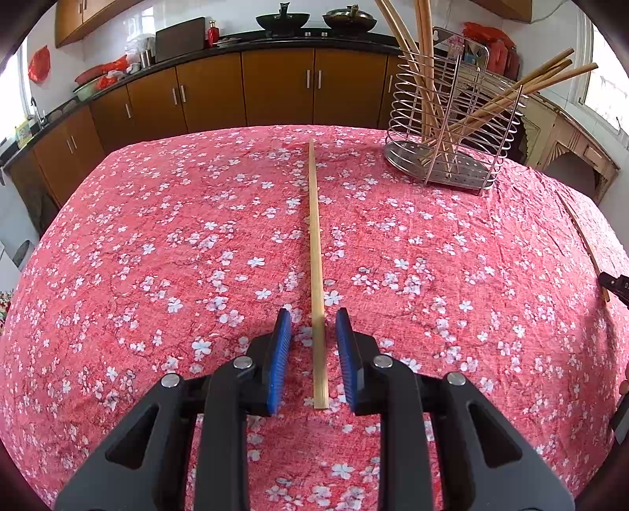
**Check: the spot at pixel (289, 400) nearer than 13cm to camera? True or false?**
True.

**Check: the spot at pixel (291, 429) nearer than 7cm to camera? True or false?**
False.

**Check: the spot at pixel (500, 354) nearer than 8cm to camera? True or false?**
False.

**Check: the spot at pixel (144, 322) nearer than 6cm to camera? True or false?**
False.

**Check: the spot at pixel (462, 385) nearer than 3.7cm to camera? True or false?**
False.

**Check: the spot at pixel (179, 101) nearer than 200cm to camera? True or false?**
True.

